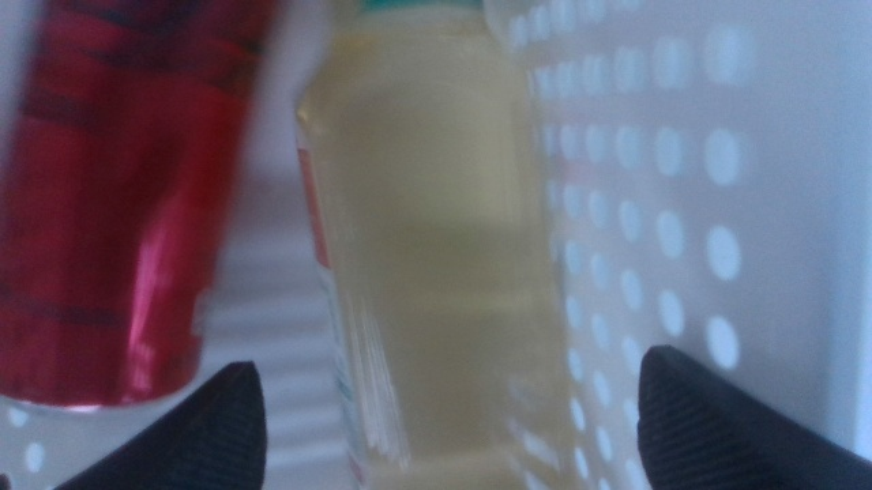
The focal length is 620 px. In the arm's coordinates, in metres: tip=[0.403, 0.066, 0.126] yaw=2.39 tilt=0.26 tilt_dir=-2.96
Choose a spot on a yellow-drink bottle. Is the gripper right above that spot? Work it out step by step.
Yellow-drink bottle: pixel (436, 232)
Going straight down, the gripper lands at: (411, 307)
Error right in the picture ≈ 0.009 m
Error up in the picture ≈ 0.024 m
Picture right, in the arm's axes = (cos(yaw), sin(yaw)) = (cos(2.39), sin(2.39)) = (-0.731, 0.683)
Picture up, in the arm's axes = (-sin(yaw), cos(yaw)) = (-0.683, -0.731)
Move = error right × picture right + error up × picture up = 0.009 × (-0.731, 0.683) + 0.024 × (-0.683, -0.731) = (-0.023, -0.011) m
New position = tip + move = (0.403, 0.066) + (-0.023, -0.011) = (0.380, 0.055) m
Length of the move = √((-0.023)² + (-0.011)²) = 0.025 m
Lined up (within 0.02 m)? 0.025 ≥ 0.02, so no
